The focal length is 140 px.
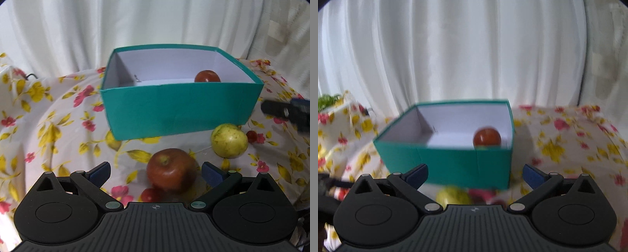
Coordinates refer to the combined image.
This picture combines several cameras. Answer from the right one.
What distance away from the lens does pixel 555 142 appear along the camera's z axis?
0.363m

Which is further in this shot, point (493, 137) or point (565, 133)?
point (565, 133)

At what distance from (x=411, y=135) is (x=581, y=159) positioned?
486 millimetres

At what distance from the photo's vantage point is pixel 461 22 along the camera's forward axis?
0.389 meters

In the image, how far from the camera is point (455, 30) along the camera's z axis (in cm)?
40.4

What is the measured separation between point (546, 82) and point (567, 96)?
135 millimetres

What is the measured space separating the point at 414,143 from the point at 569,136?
483 mm

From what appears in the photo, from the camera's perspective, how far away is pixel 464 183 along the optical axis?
0.855 ft

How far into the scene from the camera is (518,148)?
0.366 meters

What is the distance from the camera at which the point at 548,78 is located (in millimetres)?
487

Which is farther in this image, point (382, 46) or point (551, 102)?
point (551, 102)

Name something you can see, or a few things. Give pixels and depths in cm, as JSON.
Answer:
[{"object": "yellow-green fruit", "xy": [451, 196], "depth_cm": 20.0}, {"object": "box", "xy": [453, 163], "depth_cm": 23.2}]

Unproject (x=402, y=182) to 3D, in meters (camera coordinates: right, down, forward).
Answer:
(-0.042, 0.031, 0.074)

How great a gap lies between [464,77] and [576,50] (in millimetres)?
478

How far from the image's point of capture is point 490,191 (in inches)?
10.33

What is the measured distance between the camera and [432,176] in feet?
0.867

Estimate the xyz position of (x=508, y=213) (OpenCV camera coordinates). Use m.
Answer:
(0.014, 0.035, 0.052)
